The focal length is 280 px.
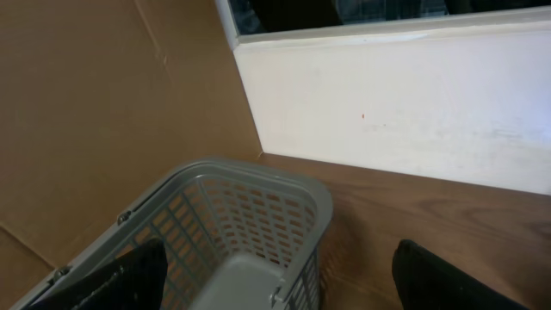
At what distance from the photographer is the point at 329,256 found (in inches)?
23.83

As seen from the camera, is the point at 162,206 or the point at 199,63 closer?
the point at 162,206

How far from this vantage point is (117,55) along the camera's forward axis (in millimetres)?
504

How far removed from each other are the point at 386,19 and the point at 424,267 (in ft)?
2.105

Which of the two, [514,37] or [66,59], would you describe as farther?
[514,37]

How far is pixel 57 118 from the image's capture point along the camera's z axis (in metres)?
0.438

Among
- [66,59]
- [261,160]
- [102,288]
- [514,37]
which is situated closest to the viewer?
[102,288]

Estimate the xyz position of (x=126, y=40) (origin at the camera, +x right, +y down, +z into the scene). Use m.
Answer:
(-0.279, -0.214, 0.514)

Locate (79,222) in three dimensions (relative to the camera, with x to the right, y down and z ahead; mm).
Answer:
(-349, 119, 489)

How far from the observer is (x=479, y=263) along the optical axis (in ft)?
1.720

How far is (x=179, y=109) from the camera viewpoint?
641mm

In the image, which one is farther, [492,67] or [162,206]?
[492,67]

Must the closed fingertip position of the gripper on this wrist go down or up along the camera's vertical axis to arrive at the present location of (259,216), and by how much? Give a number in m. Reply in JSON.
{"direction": "down", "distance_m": 0.075}

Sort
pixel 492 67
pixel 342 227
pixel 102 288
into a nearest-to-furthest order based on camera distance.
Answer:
1. pixel 102 288
2. pixel 492 67
3. pixel 342 227

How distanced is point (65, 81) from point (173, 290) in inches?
15.57

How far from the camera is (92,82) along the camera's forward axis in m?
0.474

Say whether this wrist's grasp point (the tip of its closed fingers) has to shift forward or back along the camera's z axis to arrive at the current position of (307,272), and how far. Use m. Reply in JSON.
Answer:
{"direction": "forward", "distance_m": 0.248}

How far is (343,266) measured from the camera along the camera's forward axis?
1.904ft

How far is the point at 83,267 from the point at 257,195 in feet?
0.870

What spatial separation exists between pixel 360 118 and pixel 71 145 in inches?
24.22

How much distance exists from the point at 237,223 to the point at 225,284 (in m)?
0.131

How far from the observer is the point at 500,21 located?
0.482m

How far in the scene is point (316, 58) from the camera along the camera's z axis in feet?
2.220

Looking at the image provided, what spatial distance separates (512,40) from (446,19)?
11.5 centimetres

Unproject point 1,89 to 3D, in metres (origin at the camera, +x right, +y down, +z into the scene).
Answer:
(-0.378, -0.090, 0.379)

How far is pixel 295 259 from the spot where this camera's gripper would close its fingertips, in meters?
0.218

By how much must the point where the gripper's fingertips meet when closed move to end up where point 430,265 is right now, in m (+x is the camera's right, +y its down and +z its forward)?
(0.041, -0.005, -0.024)
